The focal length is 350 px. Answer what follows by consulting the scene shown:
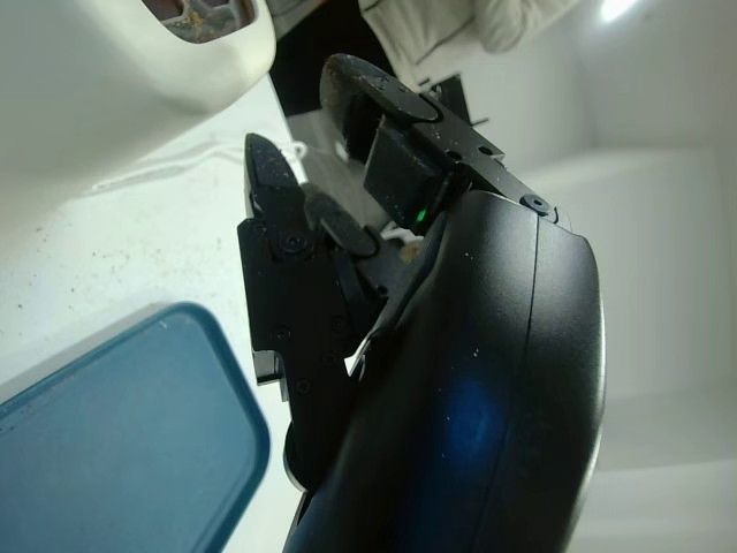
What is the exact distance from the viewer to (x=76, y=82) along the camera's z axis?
3.36 inches

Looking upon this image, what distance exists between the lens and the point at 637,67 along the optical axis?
237.5 centimetres

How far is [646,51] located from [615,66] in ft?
0.665

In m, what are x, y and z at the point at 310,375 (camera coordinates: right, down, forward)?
(-0.009, 0.021, 0.068)

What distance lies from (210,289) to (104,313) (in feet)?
0.310

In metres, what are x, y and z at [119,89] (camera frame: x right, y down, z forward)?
(-0.061, -0.046, 0.088)

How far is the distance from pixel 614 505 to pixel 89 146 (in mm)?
3524

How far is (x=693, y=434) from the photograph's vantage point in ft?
8.330

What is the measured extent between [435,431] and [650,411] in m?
3.731

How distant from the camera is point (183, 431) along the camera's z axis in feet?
0.784

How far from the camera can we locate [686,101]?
2.319 metres

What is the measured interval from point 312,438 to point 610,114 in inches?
129.92

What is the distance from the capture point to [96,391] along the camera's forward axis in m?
0.191

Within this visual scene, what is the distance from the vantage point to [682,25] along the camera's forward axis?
2201 millimetres

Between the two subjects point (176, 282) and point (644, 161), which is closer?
point (176, 282)

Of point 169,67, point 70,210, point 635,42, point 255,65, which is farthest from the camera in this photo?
point 635,42

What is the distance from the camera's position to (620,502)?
96.49 inches

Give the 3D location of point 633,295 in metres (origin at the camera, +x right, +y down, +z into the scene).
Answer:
(2.115, 0.194, 2.607)

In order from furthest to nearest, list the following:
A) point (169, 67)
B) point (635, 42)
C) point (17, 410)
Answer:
1. point (635, 42)
2. point (17, 410)
3. point (169, 67)

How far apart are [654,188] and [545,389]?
3249 millimetres

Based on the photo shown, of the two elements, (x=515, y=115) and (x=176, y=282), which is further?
(x=515, y=115)

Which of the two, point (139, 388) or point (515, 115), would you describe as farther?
point (515, 115)

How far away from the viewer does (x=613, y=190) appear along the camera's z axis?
2.518 metres
